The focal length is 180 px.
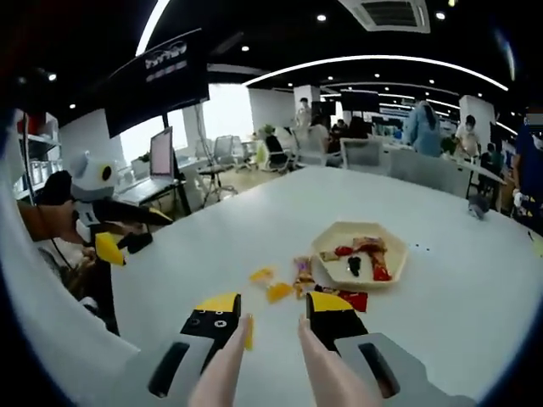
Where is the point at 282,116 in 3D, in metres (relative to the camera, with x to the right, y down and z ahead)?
(0.271, -3.434, 5.950)

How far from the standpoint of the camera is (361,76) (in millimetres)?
3883

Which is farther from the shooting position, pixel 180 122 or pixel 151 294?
pixel 180 122

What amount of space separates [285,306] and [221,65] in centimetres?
472.1

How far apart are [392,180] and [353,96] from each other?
213.6cm

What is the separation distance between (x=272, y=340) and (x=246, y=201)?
0.54 meters

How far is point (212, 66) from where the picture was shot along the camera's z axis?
3.01 metres

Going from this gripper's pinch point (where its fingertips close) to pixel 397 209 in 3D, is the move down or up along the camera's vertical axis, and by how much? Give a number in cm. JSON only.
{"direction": "up", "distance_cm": 5.6}

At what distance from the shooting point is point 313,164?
2.09m

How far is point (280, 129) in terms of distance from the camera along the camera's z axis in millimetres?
3224

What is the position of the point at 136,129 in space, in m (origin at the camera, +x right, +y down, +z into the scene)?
(-3.203, -1.874, 2.912)

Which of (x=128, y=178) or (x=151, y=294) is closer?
(x=151, y=294)

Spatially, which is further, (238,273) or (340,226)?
(340,226)

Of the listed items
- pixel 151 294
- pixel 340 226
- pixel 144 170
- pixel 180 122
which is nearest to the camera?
pixel 151 294

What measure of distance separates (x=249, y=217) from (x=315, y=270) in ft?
0.99

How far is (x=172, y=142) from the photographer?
0.62m

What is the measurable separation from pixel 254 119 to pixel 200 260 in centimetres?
582.6

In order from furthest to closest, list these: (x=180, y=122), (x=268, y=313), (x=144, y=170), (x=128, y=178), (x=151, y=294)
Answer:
(x=180, y=122)
(x=144, y=170)
(x=128, y=178)
(x=151, y=294)
(x=268, y=313)

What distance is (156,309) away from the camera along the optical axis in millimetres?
251

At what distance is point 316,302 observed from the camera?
0.09m

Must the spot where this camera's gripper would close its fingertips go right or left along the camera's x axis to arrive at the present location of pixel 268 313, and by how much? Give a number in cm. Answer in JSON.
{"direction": "left", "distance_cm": 2.1}

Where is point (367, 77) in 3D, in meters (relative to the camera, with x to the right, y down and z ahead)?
(2.855, -4.075, 3.824)

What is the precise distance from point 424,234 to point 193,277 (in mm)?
605

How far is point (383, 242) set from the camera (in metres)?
0.35

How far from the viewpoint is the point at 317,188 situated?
74.2 centimetres

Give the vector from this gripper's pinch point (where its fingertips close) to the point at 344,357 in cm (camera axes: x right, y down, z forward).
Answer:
(1.5, -0.1, -8.2)

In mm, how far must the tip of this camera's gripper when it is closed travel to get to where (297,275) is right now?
204
